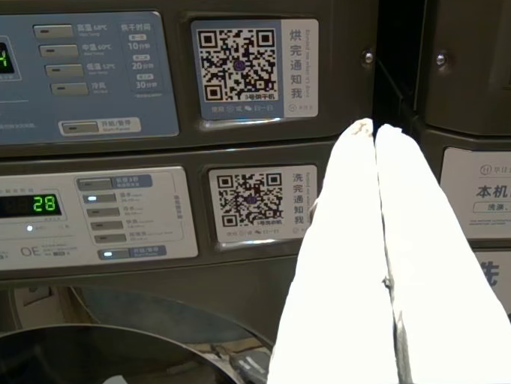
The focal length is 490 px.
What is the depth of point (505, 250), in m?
0.529
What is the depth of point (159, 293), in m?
0.516
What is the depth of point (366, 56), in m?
0.437
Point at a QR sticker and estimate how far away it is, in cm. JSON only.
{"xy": [236, 49], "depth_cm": 39.9}
